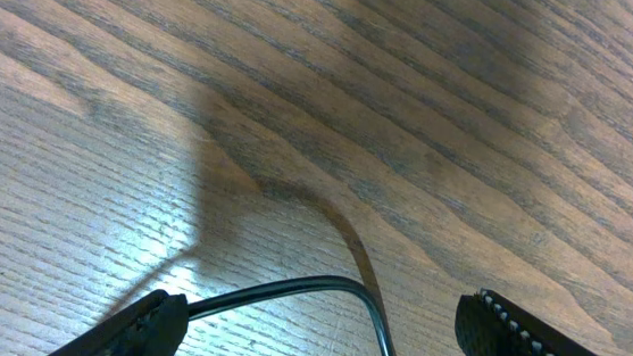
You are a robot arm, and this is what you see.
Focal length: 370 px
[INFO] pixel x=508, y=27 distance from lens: 12.8cm
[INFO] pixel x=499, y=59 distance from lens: 12.9cm
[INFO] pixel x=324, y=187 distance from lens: 13.0cm
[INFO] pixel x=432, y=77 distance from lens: 12.8cm
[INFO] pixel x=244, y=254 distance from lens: 13.1cm
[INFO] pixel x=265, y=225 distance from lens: 13.1cm
